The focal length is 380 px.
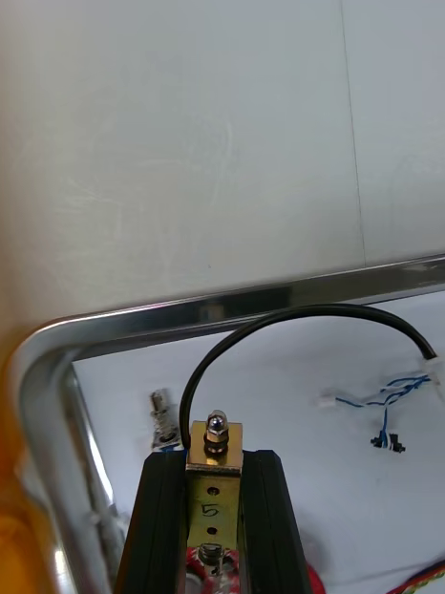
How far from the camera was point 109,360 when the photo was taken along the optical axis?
181 millimetres

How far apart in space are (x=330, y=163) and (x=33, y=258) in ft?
0.47

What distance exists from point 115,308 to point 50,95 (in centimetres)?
9.9

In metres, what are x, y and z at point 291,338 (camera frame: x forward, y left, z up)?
(0.185, -0.034, -0.020)

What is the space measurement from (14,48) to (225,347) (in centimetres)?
16.1

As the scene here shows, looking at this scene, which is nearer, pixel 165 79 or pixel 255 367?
pixel 165 79

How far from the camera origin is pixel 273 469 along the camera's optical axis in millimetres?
94

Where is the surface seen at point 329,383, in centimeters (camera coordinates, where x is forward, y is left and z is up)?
(19.1, -5.4, -4.3)

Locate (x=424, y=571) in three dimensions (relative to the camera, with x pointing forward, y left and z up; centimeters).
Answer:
(21.8, -11.5, -15.6)

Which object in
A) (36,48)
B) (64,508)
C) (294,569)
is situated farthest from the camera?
(64,508)

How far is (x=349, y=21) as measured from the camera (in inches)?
6.21

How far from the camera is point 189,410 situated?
176mm

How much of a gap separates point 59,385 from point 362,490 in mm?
167

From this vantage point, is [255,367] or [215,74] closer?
[215,74]

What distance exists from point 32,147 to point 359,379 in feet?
0.62

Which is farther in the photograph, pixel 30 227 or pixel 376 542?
pixel 376 542

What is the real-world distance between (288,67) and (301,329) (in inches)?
4.69

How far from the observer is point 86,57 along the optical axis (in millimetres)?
155

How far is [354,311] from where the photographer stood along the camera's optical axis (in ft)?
0.59

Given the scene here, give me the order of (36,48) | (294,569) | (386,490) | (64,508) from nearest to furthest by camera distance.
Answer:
1. (294,569)
2. (36,48)
3. (64,508)
4. (386,490)

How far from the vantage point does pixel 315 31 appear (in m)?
0.16

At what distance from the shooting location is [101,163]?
0.541ft

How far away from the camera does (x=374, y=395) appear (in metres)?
0.19
